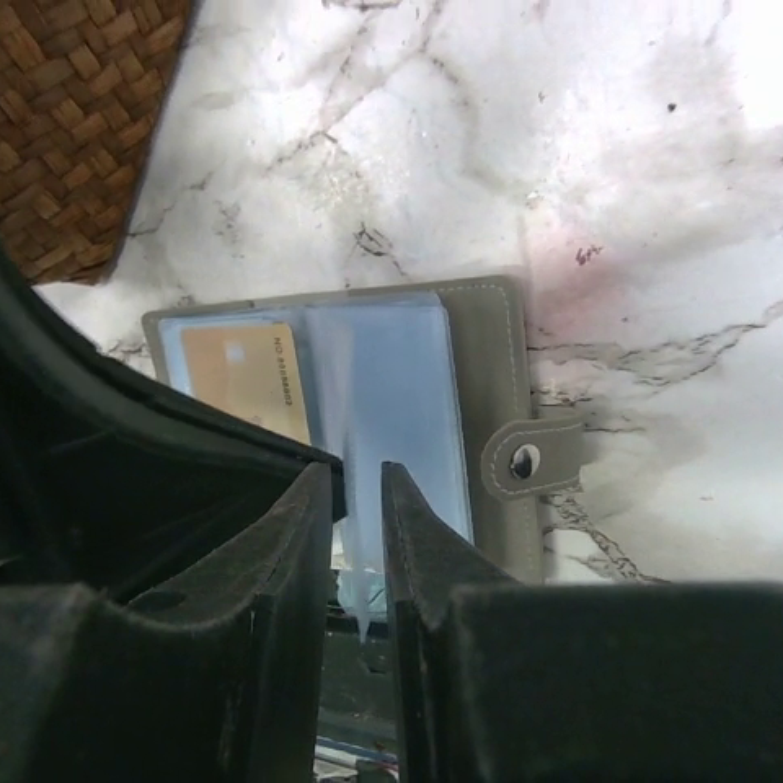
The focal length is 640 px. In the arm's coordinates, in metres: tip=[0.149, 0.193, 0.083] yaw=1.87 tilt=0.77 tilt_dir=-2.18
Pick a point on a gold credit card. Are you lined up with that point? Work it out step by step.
Gold credit card: at (248, 380)
Where the gripper would land if lowered vertically: (470, 403)
Error right in the image ~ -0.084 m
Error up in the image ~ 0.000 m
Image right, in the arm's axes = (cos(yaw), sin(yaw)) = (cos(1.87), sin(1.87)) = (-0.295, 0.956)
Image up, in the arm's axes = (-sin(yaw), cos(yaw)) = (-0.956, -0.295)
Move = error right * image right + error up * image up = -0.084 * (-0.295, 0.956) + 0.000 * (-0.956, -0.295) = (0.025, -0.080) m
Goal = tip + move = (0.149, 0.193) + (0.025, -0.080) = (0.174, 0.113) m
Distance to move = sqrt(0.025**2 + (-0.080)**2) = 0.084 m
Lined up (within 0.02 m)? 0.084 >= 0.02, so no
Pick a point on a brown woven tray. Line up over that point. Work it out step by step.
Brown woven tray: at (36, 115)
Where the gripper would land if lowered vertically: (470, 403)
Error right in the image ~ -0.131 m
Error up in the image ~ 0.092 m
Image right, in the arm's axes = (cos(yaw), sin(yaw)) = (cos(1.87), sin(1.87)) = (-0.295, 0.956)
Image up, in the arm's axes = (-sin(yaw), cos(yaw)) = (-0.956, -0.295)
Move = error right * image right + error up * image up = -0.131 * (-0.295, 0.956) + 0.092 * (-0.956, -0.295) = (-0.049, -0.152) m
Goal = tip + move = (0.149, 0.193) + (-0.049, -0.152) = (0.100, 0.041) m
Distance to move = sqrt((-0.049)**2 + (-0.152)**2) = 0.160 m
Lined up already (within 0.02 m)? 0.160 >= 0.02, so no
